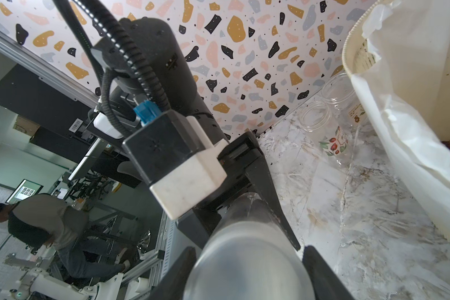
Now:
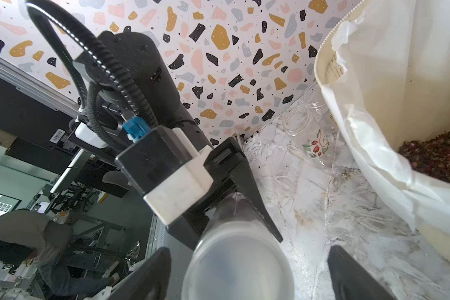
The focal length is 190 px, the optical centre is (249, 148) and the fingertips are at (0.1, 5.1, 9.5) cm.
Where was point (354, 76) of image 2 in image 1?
[386, 66]
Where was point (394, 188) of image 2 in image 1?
[447, 191]
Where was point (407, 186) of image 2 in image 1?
out of view
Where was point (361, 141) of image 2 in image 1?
[402, 136]
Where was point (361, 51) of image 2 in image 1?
[394, 39]
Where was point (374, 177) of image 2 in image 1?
[418, 177]
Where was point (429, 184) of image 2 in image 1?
out of view
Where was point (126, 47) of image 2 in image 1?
[143, 33]
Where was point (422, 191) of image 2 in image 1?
out of view
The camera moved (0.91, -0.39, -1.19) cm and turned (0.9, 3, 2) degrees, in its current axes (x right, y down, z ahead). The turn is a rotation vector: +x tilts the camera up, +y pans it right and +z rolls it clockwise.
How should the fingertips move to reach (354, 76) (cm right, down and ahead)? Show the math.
Match in image 1: (386, 66)
Lens distortion: small
With the camera's turn undone = (386, 66) rotated by (-0.9, -3, -2) degrees = (368, 68)
Shift in x = 368 − 354 = 14 px
Pixels from centre = 368 − 249 = 119 px
Depth = (focal length × move right − pixels from centre × move ahead) ÷ shift = (190 × 0.91 − 119 × (-1.19)) ÷ 14 = (172.9 − (-141.61)) ÷ 14 = 314.51 ÷ 14 = 22.5 cm
Right of the camera ≈ 12.4 cm
Down from the camera ≈ -7.9 cm
Offset = (right, down, depth) − fingertips = (12.4, -7.9, 22.5) − (0.1, 5.1, 9.5) = (12.3, -13.0, 13.0) cm
Between the fingers? no
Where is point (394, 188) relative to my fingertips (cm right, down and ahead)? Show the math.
Match in image 1: (447, 191)
Lens distortion: small
With the camera's turn undone = (447, 191) rotated by (-0.9, -3, -2) degrees = (429, 185)
Shift in x = 429 − 394 = 35 px
Pixels from centre = 429 − 249 = 180 px
Depth = (focal length × move right − pixels from centre × move ahead) ÷ shift = (190 × 0.91 − 180 × (-1.19)) ÷ 35 = (172.9 − (-214.2)) ÷ 35 = 387.1 ÷ 35 = 11.1 cm
Right of the camera = (x − centre x) × depth ÷ focal length = (394 − 249) × 11.1 ÷ 190 = 8.5 cm
Down from the camera = (y − centre y) × depth ÷ focal length = (188 − 148) × 11.1 ÷ 190 = 2.3 cm
Offset = (right, down, depth) − fingertips = (8.5, 2.3, 11.1) − (0.1, 5.1, 9.5) = (8.4, -2.8, 1.6) cm
Between the fingers? no
